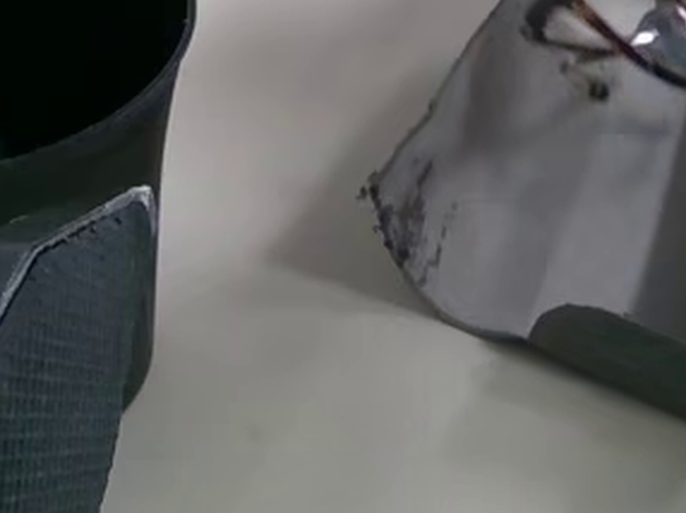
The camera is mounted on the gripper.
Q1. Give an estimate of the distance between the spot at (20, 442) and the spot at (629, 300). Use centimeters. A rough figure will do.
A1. I'd say 23 centimeters.

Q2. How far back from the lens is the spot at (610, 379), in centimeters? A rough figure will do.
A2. The camera is 26 centimeters from the spot at (610, 379).

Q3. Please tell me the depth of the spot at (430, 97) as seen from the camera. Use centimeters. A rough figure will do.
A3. It's roughly 32 centimeters from the lens.

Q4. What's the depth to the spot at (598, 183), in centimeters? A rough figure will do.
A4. 31 centimeters.

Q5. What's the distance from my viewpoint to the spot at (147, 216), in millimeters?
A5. Roughly 107 millimeters.

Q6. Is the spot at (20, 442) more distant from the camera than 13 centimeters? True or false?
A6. False.

